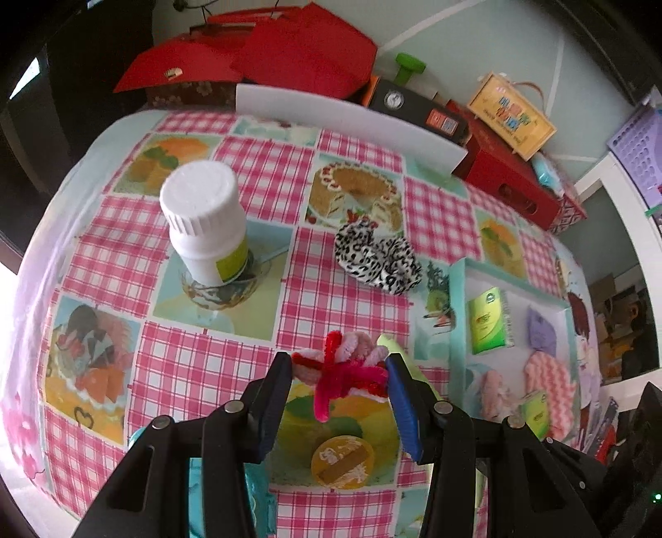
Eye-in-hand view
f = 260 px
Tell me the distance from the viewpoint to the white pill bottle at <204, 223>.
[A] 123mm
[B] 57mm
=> A
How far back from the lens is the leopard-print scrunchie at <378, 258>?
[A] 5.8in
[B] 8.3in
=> B
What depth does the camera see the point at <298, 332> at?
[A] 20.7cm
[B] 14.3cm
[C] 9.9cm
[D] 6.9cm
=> A
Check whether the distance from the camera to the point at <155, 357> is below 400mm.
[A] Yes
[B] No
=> A
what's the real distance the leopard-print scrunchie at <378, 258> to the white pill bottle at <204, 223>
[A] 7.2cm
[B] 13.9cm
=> B
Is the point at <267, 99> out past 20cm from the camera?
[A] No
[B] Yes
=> B
